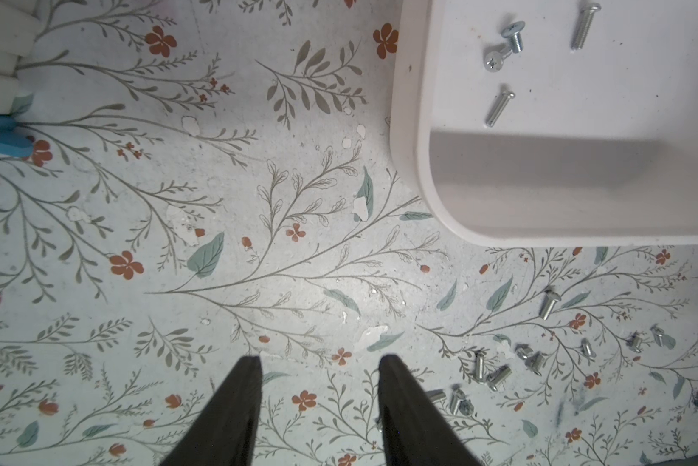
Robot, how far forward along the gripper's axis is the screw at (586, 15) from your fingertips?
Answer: 14.5 centimetres
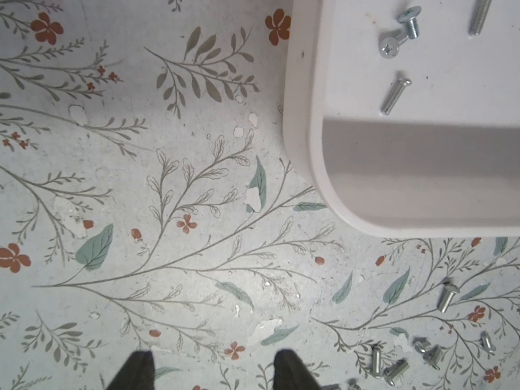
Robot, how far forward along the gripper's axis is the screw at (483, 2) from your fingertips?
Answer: 14.5 centimetres
